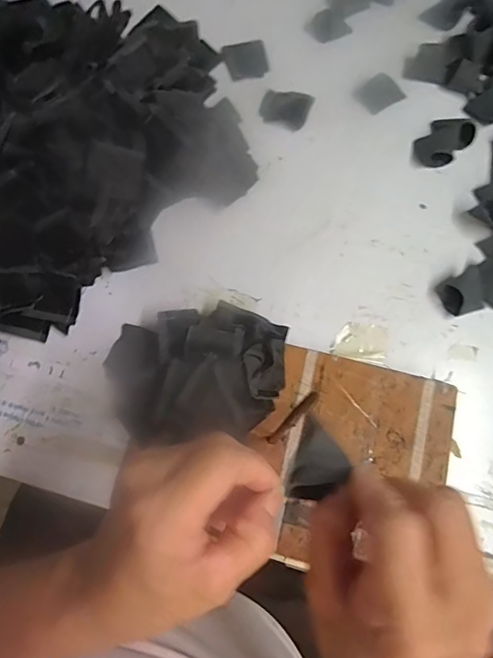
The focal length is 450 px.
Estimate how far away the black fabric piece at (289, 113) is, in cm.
50.5
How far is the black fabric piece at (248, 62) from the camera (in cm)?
52.6
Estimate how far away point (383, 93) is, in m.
0.49
